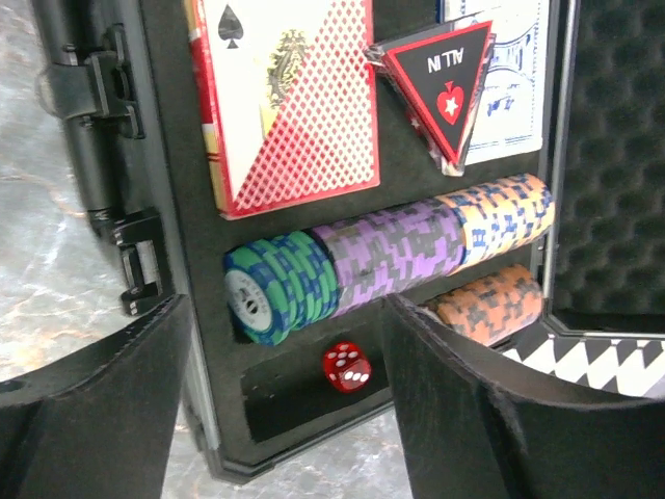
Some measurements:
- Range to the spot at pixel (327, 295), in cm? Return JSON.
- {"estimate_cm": 17}
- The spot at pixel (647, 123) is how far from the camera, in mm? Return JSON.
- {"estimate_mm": 266}
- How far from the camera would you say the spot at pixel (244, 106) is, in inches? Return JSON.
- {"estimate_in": 6}
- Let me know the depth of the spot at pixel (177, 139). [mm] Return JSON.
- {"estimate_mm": 142}
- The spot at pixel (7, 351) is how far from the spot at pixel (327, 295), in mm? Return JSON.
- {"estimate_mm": 148}
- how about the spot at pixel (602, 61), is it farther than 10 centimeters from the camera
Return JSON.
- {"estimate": true}
